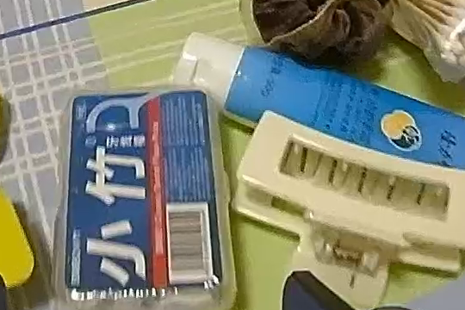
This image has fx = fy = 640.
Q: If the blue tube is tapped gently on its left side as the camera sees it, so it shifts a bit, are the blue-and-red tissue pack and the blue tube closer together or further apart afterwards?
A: further apart
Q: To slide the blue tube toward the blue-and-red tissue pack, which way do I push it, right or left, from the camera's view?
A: left
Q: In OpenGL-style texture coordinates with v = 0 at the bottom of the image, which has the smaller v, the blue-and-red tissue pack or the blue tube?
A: the blue-and-red tissue pack
